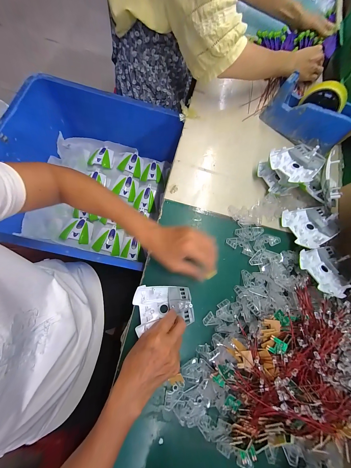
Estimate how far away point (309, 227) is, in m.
0.37
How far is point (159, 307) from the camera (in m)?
0.32
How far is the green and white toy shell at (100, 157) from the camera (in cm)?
67.1
